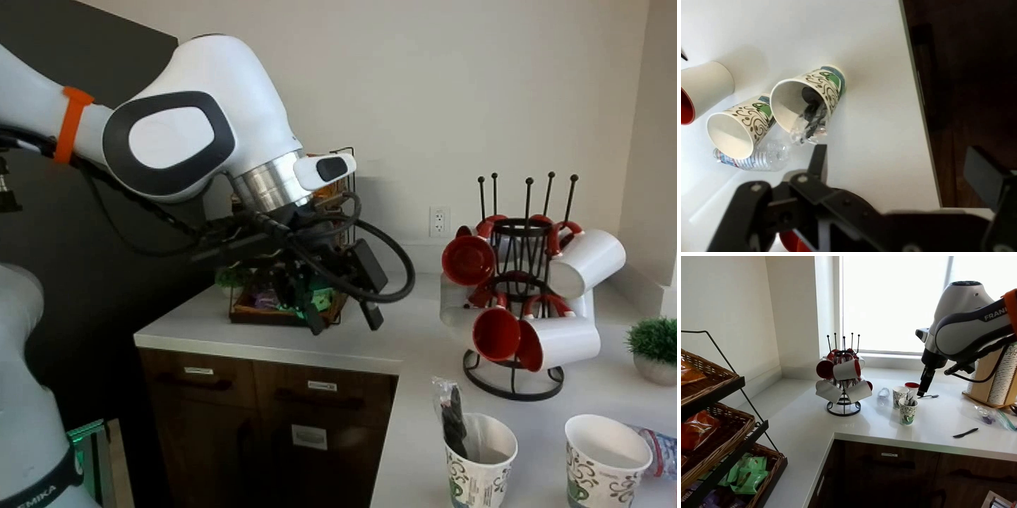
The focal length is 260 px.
The distance between the camera and the point at (910, 76) comes out to 0.387 m.
From the look of it, the point at (843, 168) is 0.515 m from the camera.
The point at (869, 192) sits 0.525 m from the camera.
The z-distance from the camera to the point at (1005, 114) is 0.821 m.
